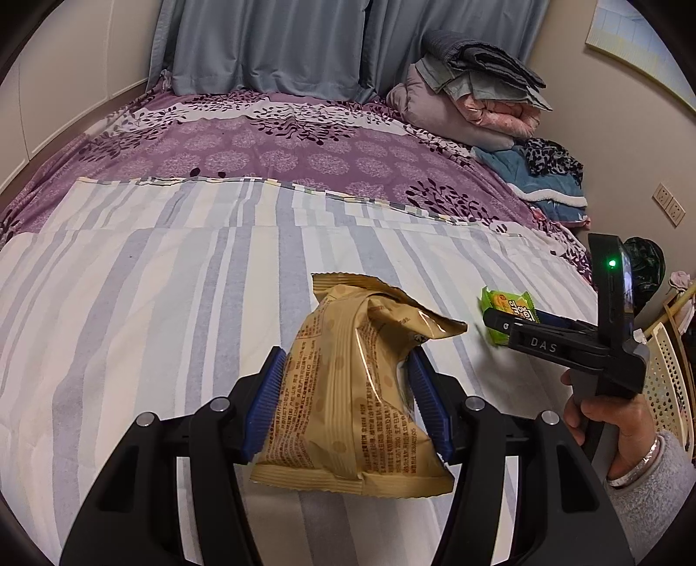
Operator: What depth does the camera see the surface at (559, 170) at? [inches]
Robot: About 31.5 in.
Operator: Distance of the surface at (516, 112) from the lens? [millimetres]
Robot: About 840 mm.
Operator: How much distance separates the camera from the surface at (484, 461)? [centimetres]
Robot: About 4.8 cm.
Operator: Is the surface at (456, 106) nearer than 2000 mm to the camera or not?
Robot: Yes.
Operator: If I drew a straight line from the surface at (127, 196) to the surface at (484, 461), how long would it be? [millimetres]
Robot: About 555 mm.
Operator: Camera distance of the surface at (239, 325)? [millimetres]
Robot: About 196 mm.
